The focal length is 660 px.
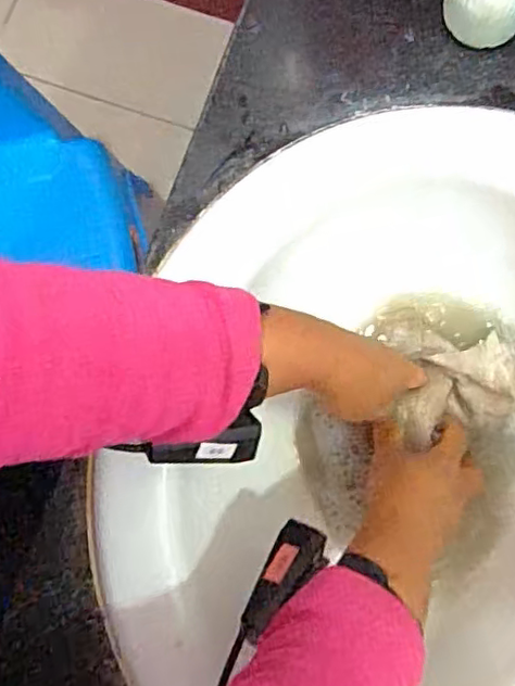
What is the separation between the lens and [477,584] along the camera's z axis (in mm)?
532

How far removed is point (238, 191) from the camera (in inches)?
18.87

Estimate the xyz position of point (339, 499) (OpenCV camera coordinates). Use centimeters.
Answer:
(7.0, 12.4, 55.6)

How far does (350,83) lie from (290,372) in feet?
0.770

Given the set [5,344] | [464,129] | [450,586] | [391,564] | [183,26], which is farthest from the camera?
[183,26]

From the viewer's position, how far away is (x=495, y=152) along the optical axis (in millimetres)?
460

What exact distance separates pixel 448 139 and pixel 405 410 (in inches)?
8.97

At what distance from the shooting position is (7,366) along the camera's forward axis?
0.297 meters

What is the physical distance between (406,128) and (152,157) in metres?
0.971

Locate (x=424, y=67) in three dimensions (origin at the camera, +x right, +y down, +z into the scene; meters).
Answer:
(0.129, -0.214, 0.478)

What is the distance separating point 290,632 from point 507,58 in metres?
0.421

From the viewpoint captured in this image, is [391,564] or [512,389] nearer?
[391,564]

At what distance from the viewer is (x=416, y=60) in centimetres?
47.9

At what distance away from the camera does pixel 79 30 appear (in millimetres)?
1423

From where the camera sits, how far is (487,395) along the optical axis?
0.563m

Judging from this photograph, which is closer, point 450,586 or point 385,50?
point 385,50

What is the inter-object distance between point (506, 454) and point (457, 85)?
31.0 centimetres

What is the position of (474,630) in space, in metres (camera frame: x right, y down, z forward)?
(0.162, 0.208, 0.504)

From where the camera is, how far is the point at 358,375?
0.443 metres

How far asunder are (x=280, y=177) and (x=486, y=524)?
0.329 meters

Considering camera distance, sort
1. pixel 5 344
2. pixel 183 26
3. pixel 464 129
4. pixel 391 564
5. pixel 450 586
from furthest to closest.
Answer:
1. pixel 183 26
2. pixel 450 586
3. pixel 464 129
4. pixel 391 564
5. pixel 5 344

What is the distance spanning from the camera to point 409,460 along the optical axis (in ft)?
1.662

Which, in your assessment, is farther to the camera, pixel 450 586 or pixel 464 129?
pixel 450 586
